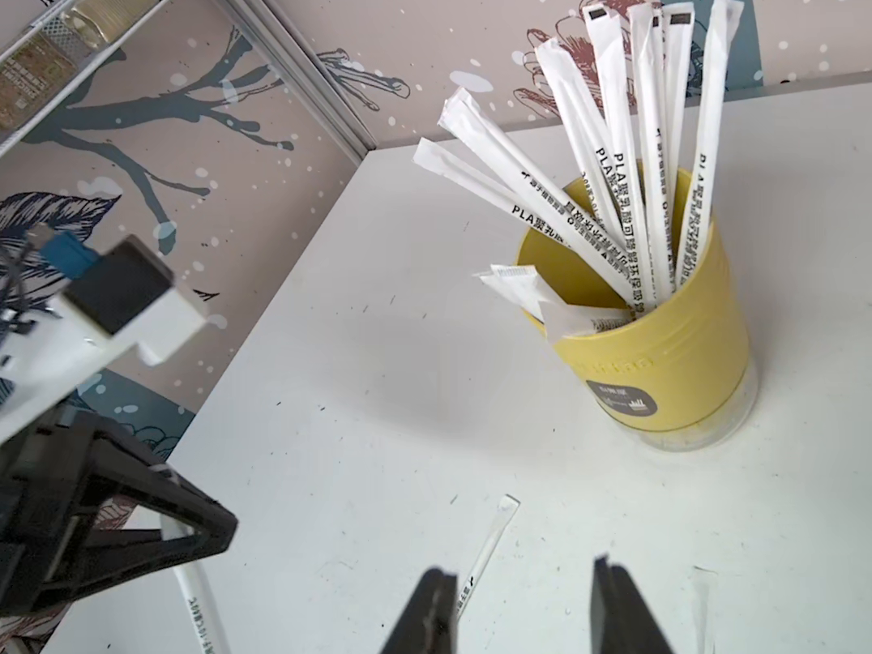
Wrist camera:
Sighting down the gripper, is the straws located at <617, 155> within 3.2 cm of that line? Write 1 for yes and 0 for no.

0

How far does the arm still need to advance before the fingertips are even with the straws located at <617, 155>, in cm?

Roughly 23.5 cm.

